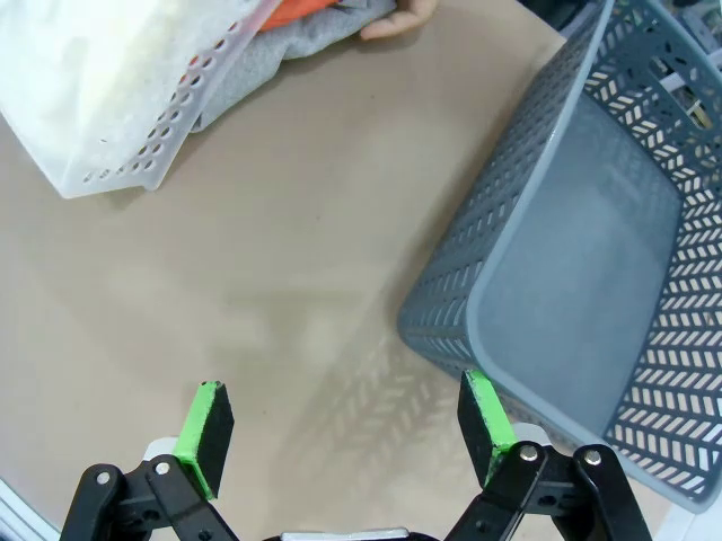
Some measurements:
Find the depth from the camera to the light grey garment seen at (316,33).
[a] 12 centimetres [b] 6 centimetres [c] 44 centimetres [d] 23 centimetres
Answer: d
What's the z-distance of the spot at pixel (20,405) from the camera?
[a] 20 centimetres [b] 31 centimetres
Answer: a
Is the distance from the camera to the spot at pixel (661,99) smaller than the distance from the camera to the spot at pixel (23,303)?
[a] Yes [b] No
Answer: b
